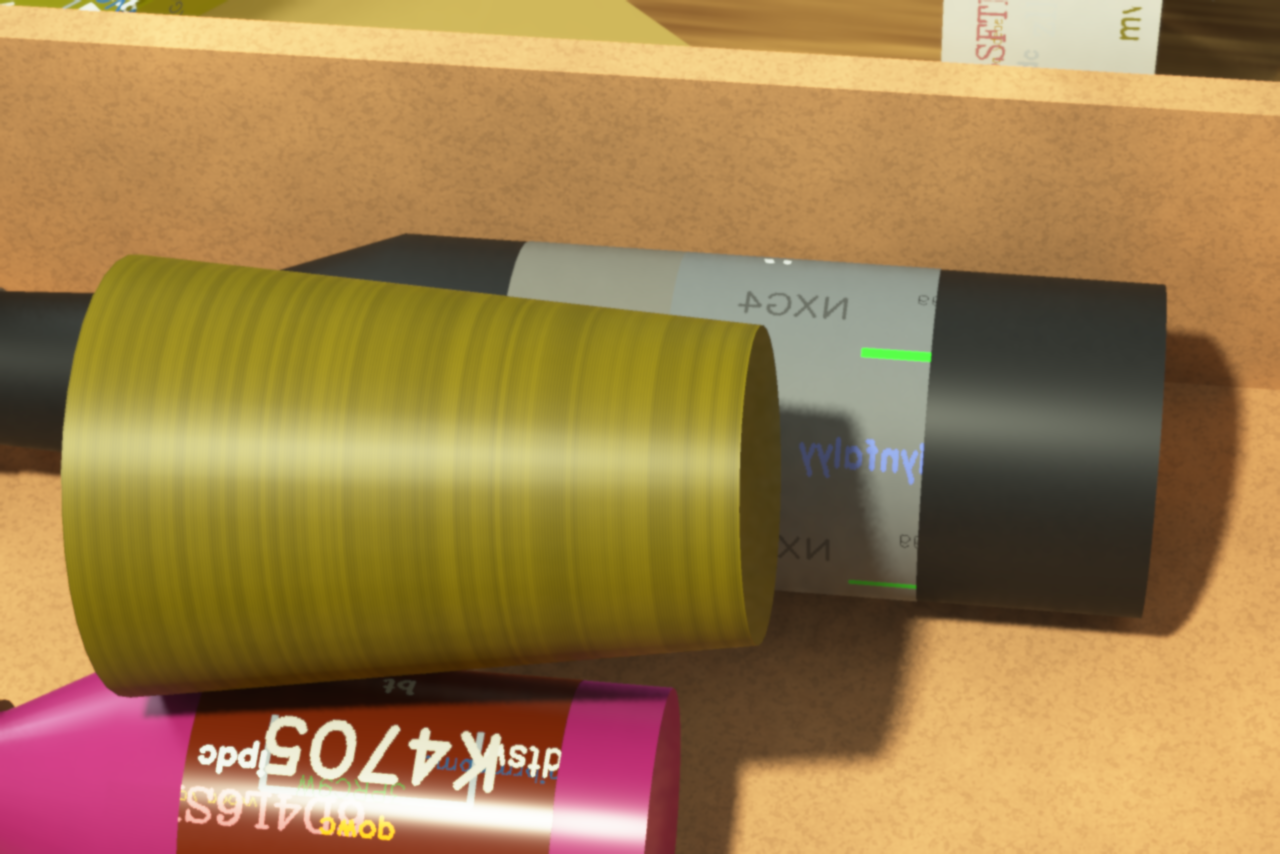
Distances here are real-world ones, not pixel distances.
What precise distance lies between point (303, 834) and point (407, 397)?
0.258 feet

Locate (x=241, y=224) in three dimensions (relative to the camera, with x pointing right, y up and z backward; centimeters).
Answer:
(-7.8, 3.9, -65.2)

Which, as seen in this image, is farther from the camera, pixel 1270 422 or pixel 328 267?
pixel 1270 422

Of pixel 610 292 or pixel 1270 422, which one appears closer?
pixel 610 292

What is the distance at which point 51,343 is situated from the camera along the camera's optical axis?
60.9 cm

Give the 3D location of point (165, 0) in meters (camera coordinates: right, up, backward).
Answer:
(-0.103, 0.093, -0.728)

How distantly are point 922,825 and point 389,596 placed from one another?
0.13 m

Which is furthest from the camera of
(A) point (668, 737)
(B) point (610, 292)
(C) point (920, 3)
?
(C) point (920, 3)

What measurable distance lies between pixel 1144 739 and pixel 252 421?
7.25 inches

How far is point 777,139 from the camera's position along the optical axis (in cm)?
61.6

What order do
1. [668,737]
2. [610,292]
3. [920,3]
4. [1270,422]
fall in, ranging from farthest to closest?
[920,3] > [1270,422] > [610,292] > [668,737]

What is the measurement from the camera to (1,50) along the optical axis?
2.050ft

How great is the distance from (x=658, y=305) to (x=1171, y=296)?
10.8 cm

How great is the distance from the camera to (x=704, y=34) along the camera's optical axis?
0.73 m

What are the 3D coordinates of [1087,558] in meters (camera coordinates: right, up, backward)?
(0.077, -0.023, -0.579)

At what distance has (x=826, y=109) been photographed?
0.61 m

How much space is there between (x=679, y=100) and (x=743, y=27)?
123 mm

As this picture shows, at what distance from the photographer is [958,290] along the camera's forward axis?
0.59m

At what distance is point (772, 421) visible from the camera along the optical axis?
1.744 ft

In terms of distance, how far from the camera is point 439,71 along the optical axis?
614mm

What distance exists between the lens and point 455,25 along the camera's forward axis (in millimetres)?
732

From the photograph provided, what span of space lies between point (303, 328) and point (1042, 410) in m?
0.14

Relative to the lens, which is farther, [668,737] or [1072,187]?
[1072,187]
